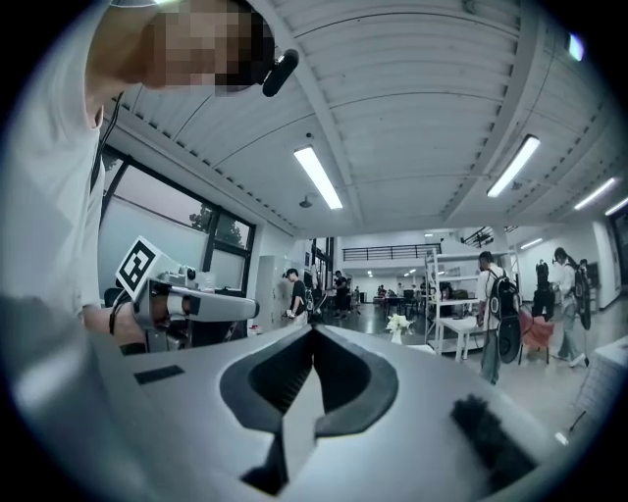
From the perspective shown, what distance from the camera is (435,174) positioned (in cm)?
170.4

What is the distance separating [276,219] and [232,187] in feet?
4.09

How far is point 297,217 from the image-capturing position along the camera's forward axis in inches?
132.64

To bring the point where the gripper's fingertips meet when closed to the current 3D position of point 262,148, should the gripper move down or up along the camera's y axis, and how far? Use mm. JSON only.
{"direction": "up", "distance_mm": 1357}

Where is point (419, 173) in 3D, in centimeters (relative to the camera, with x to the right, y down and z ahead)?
(150.7, -117.7, 176.5)

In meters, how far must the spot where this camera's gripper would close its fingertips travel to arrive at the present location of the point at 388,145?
2.08

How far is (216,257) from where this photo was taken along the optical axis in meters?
2.31

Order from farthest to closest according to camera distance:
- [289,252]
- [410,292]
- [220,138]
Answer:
[410,292], [289,252], [220,138]

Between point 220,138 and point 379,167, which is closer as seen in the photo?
point 220,138

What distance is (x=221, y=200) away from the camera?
2222 millimetres

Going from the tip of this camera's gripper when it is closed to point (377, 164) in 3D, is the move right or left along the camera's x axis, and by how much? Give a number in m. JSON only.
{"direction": "right", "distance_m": 0.827}

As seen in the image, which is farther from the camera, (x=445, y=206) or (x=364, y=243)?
(x=364, y=243)

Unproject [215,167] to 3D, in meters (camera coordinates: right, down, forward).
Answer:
(-1.518, -1.285, 1.774)

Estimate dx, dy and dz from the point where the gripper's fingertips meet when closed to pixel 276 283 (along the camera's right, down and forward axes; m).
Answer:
(-0.751, 0.525, 2.563)

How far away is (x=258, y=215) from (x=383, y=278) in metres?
4.11

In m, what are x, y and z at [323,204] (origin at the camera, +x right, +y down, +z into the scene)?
(0.125, -0.952, 2.814)

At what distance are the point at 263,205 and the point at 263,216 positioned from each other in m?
0.23

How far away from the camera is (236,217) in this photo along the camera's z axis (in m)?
2.72

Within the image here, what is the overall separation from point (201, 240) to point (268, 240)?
133.9 cm

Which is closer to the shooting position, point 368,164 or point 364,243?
point 368,164

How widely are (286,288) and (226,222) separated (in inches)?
68.82

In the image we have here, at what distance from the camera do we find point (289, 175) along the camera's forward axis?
206.5 centimetres

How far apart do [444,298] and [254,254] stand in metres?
3.98

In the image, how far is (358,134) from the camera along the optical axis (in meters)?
1.36

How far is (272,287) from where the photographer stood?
2563 millimetres

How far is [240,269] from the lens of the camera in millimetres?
2791

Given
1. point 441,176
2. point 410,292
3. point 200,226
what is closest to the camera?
point 441,176
